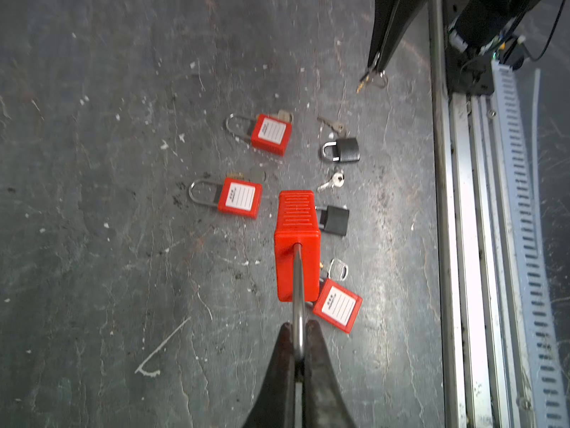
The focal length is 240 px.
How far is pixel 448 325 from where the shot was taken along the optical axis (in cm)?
27.9

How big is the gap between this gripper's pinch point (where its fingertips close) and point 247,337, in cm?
20.1

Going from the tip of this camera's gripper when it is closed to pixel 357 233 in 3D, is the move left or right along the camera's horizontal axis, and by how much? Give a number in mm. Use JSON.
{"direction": "right", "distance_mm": 88}

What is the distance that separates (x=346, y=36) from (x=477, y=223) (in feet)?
1.08

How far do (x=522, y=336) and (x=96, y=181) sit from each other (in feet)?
1.79

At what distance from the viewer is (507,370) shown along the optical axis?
26.5cm

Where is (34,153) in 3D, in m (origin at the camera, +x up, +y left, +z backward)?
(0.072, 0.313, -0.320)

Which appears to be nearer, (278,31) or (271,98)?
(271,98)

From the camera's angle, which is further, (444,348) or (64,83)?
(64,83)

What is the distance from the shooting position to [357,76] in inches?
13.91

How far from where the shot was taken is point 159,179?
314mm

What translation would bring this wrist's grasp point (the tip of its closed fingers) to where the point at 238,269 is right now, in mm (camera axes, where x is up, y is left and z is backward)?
(-14, 60, -194)

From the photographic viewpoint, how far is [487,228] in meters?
0.30

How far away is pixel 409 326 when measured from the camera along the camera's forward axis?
0.910 feet

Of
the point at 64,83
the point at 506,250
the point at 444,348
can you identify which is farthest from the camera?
the point at 64,83

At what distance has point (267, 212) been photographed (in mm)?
306

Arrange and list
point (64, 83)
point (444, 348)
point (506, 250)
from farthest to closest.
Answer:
point (64, 83) > point (506, 250) > point (444, 348)

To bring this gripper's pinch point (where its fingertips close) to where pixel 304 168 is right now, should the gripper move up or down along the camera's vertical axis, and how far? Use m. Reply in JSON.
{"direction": "up", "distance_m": 0.105}

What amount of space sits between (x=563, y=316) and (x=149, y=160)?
0.55m

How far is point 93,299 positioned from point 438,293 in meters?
0.40

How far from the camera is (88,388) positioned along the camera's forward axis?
0.27 m

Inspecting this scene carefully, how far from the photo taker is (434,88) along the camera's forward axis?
1.160 feet

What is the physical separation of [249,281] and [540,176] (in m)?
0.43

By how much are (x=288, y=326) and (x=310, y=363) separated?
2.2 cm

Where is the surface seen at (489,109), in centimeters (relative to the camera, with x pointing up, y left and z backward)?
(15.0, -31.6, -34.3)

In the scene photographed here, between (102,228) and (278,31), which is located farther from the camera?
(278,31)

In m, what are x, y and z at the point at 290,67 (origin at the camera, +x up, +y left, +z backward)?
(0.208, -0.009, -0.355)
